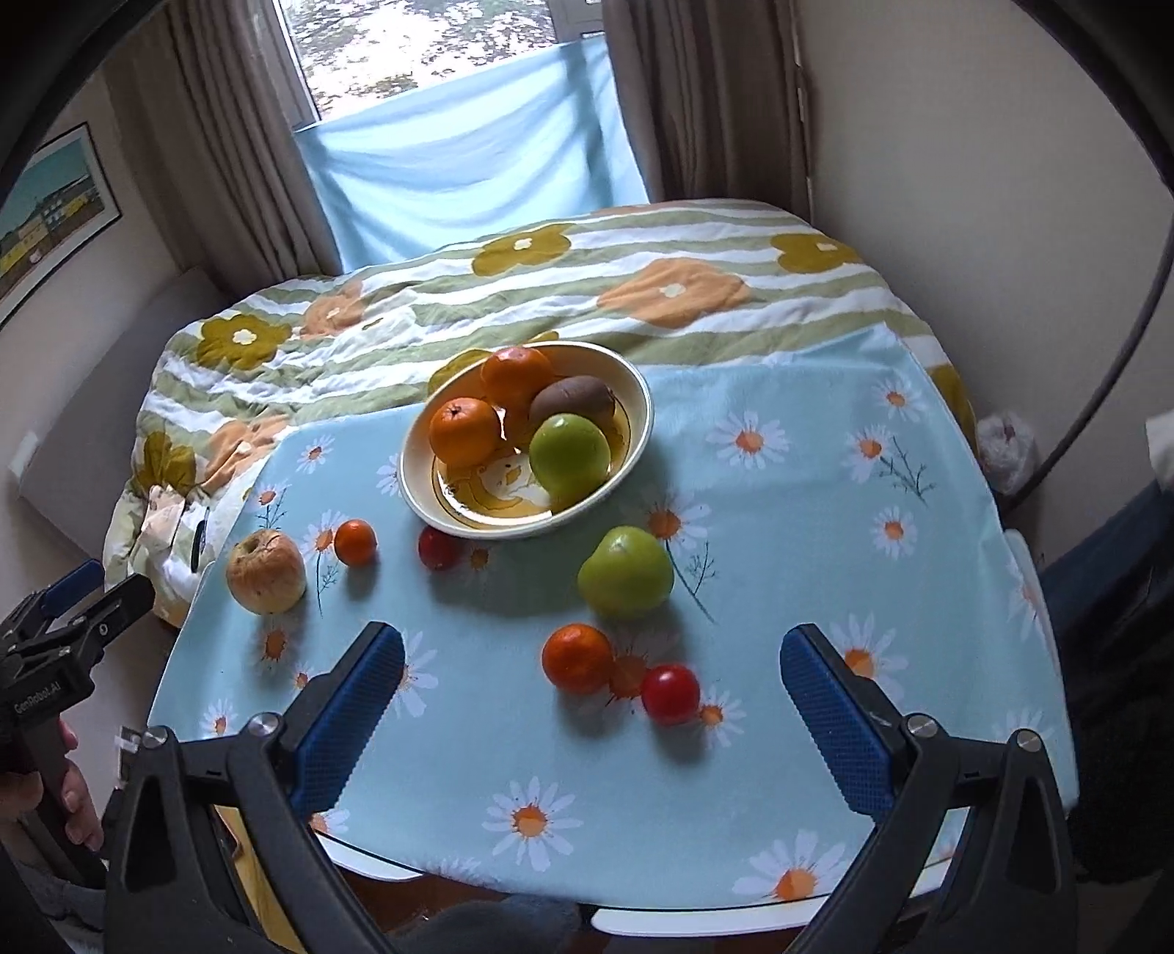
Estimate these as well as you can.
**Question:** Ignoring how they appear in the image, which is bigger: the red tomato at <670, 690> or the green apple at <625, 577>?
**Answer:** the green apple

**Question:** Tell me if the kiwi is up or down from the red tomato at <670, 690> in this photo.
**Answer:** up

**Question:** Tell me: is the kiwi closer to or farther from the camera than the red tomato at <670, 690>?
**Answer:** farther

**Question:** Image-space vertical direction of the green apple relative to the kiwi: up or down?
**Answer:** down

